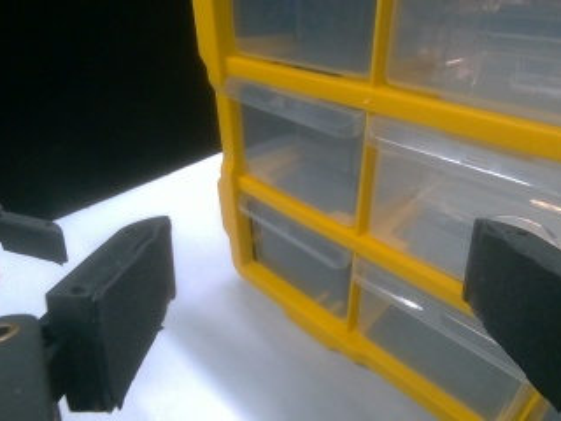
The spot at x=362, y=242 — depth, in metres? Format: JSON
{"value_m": 0.246}

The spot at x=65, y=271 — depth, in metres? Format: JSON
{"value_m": 0.404}

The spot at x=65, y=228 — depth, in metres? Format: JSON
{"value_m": 0.467}

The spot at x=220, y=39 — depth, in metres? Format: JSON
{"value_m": 0.260}

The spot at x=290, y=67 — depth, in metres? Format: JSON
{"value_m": 0.238}

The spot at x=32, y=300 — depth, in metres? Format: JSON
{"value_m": 0.370}

